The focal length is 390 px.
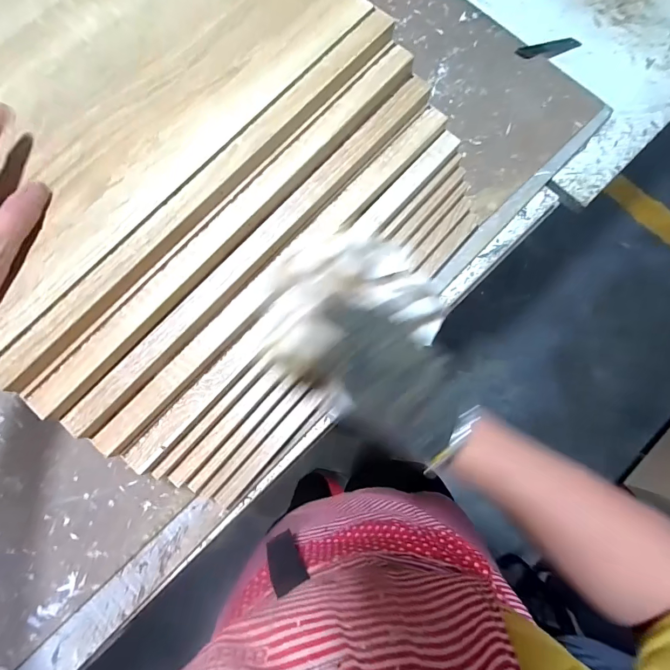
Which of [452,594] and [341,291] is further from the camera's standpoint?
[341,291]

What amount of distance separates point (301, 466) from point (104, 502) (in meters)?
0.852

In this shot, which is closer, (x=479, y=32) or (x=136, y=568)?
(x=136, y=568)

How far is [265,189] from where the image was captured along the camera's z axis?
0.302 meters

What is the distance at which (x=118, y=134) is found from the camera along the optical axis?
0.291 m

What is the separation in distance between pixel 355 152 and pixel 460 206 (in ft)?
0.490

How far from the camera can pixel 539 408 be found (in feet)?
3.990

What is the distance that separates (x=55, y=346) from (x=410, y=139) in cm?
32.3

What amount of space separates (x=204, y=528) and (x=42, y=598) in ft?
0.525

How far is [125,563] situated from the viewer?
375 millimetres

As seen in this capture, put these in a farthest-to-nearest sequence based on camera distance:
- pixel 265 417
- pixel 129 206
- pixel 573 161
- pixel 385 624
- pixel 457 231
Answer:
pixel 573 161, pixel 457 231, pixel 265 417, pixel 129 206, pixel 385 624

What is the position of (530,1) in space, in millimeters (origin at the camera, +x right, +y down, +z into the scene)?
(270, -461, 537)

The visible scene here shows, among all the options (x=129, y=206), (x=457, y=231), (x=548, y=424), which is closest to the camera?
(x=129, y=206)

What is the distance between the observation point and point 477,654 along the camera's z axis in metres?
0.193

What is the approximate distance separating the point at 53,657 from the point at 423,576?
36.7cm

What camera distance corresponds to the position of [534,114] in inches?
18.69

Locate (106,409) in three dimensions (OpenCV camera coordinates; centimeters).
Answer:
(-16.7, 5.4, 28.3)

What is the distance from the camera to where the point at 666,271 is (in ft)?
4.115

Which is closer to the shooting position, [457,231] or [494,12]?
[457,231]

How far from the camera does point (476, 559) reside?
1.502 ft

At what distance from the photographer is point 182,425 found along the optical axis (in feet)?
1.013

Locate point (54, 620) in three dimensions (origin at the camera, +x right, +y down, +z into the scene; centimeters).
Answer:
(-26.5, 27.0, 36.6)

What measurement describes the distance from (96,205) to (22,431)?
0.900ft
